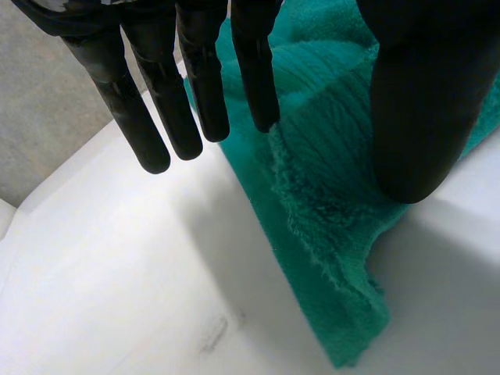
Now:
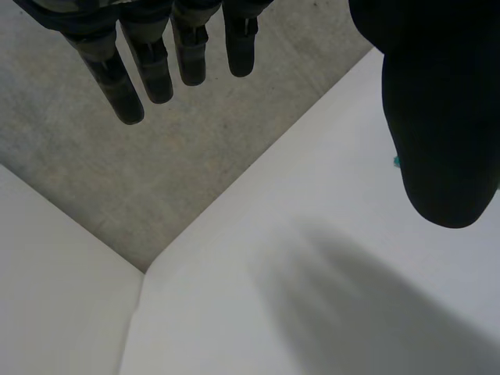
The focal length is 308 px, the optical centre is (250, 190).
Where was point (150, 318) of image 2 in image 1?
[10, 249]
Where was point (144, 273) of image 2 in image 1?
[16, 207]
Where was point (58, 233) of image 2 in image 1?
out of view
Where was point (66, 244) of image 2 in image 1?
out of view
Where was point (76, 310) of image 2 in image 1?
out of view
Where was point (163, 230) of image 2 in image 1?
[41, 158]
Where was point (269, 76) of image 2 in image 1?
out of view
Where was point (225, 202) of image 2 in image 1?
[115, 127]
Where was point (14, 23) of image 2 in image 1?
out of view
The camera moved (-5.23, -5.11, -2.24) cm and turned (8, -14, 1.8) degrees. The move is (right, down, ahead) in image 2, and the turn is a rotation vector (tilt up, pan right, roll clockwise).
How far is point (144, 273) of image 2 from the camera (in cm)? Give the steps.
In image 1: (16, 207)
Lens distortion: small
Without the rotation = (16, 207) rotated by (-8, 14, -1.8) degrees = (116, 251)
Parallax in x = 116 − 144 = -28 px
Pixels from centre = 116 − 250 = -134 px
Depth = (focal length × move right − pixels from centre × move ahead) ÷ parallax = (308 × (-5.23) − (-134) × (-2.24)) ÷ (-28) = (-1610.84 − 300.16) ÷ (-28) = -1911 ÷ (-28) = 68.2 cm
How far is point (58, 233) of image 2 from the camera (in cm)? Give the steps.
In image 1: out of view, so can't triangulate
Depth by eye ≈ 54.4 cm
